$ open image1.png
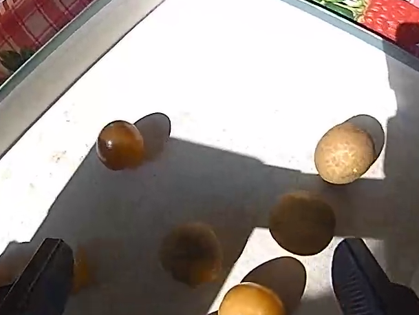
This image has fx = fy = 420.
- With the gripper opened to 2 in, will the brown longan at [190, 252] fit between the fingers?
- yes
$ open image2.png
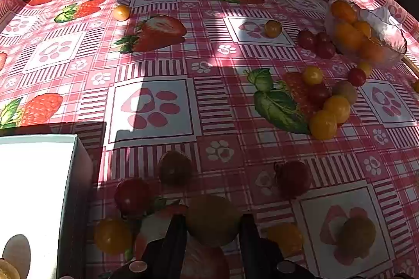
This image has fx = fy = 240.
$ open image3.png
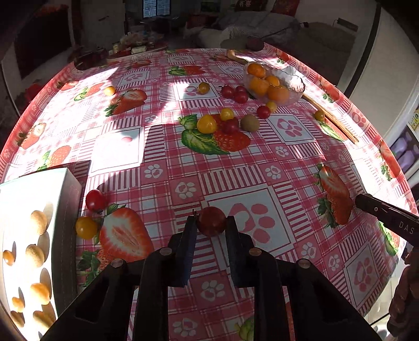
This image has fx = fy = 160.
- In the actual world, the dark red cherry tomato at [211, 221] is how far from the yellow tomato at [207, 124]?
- 4.7 in
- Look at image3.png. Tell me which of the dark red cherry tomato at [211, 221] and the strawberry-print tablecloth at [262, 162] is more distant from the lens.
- the strawberry-print tablecloth
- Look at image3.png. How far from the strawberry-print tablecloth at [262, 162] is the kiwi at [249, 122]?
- 2.2 in
